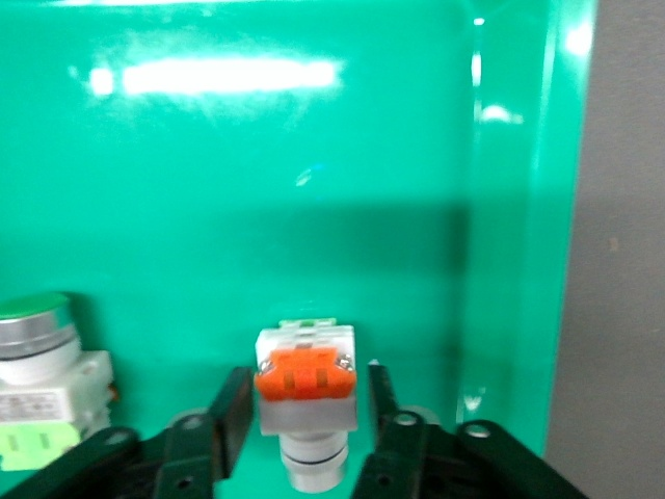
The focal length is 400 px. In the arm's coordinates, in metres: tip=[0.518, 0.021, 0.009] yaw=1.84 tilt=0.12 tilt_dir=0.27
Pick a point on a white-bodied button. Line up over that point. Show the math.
White-bodied button: pixel (308, 391)
Where the gripper would land: (310, 406)
Offset right in the image ≈ 0.001 m
Offset up in the image ≈ 0.017 m
Image right, in the arm's axes = (cos(yaw), sin(yaw)) = (cos(1.84), sin(1.84)) = (-0.266, 0.964)
Image up, in the arm's axes = (-sin(yaw), cos(yaw)) = (-0.964, -0.266)
Move = offset right × image right + offset up × image up = 0.001 × (-0.266, 0.964) + 0.017 × (-0.964, -0.266) = (-0.017, -0.004) m
New position = tip + move = (0.518, 0.021) + (-0.017, -0.004) = (0.501, 0.017) m
Distance to move = √((-0.017)² + (-0.004)²) = 0.017 m
Lined up before moving (within 0.02 m)? 0.017 < 0.02, so yes
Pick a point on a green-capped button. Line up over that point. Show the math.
Green-capped button: pixel (36, 359)
Where the gripper would land: (310, 406)
Offset right in the image ≈ -0.101 m
Offset up in the image ≈ 0.028 m
Image right, in the arm's axes = (cos(yaw), sin(yaw)) = (cos(1.84), sin(1.84)) = (-0.266, 0.964)
Image up, in the arm's axes = (-sin(yaw), cos(yaw)) = (-0.964, -0.266)
Move = offset right × image right + offset up × image up = -0.101 × (-0.266, 0.964) + 0.028 × (-0.964, -0.266) = (0.000, -0.105) m
New position = tip + move = (0.518, 0.021) + (0.000, -0.105) = (0.518, -0.084) m
Distance to move = √(0.000² + (-0.105)²) = 0.105 m
Lined up before moving (within 0.02 m)? 0.105 ≥ 0.02, so no
